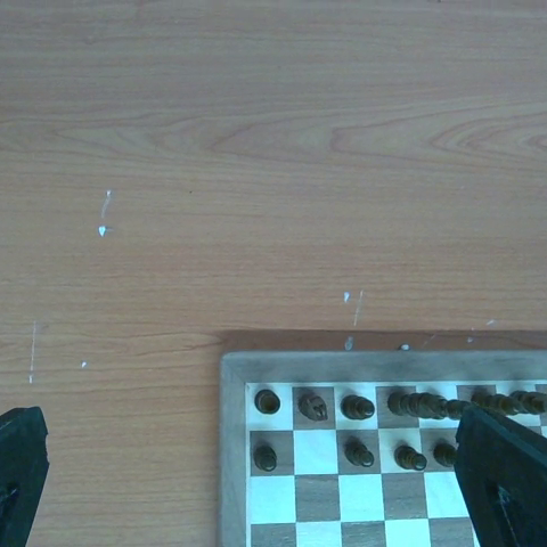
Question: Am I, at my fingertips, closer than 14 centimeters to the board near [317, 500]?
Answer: no

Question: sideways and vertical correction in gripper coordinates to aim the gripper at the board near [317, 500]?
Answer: right 4.5 centimeters and down 19.5 centimeters

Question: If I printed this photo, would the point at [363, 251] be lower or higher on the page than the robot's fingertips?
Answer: higher

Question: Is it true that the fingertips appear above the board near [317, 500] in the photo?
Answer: yes

